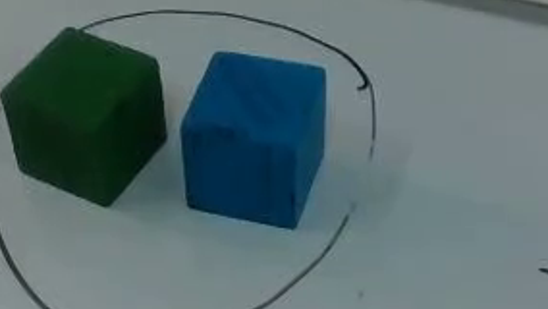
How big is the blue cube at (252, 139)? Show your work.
Actual span ≈ 6.9 cm
Edges: (239, 219), (266, 59)
Span in pixels = √((266 − 239)² + (219 − 59)²) = 162 px
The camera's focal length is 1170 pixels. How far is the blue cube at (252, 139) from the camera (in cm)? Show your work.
Distance = focal length × actual span / span in pixels = 1170 × 6.9 / 162 = 49.8 cm
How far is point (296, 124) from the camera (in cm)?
47.2
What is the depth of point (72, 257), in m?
0.50
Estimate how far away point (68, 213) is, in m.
0.52
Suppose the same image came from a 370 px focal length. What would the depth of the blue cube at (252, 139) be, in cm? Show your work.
Distance = focal length × actual span / span in pixels = 370 × 6.9 / 162 = 15.8 cm
